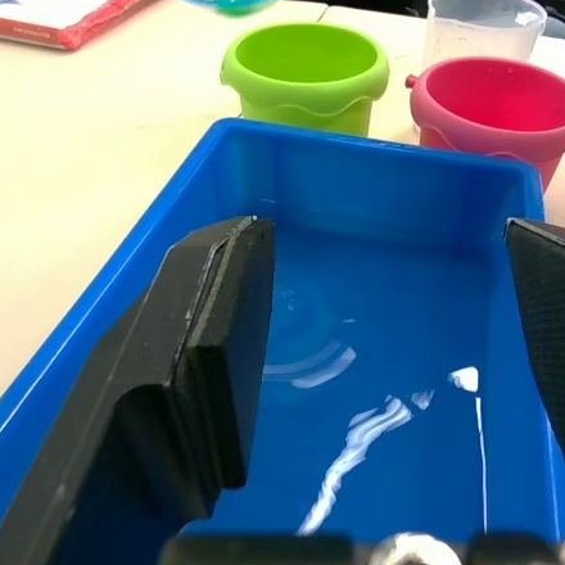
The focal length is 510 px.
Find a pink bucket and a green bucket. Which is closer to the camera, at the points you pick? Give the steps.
Pink bucket: at (480, 105), depth ≈ 38.3 cm
Green bucket: at (284, 90), depth ≈ 31.7 cm
Comparison: 31.7 < 38.3
Closer to the camera: green bucket
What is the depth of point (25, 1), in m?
0.576
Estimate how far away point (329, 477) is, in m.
0.209
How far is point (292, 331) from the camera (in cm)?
26.3
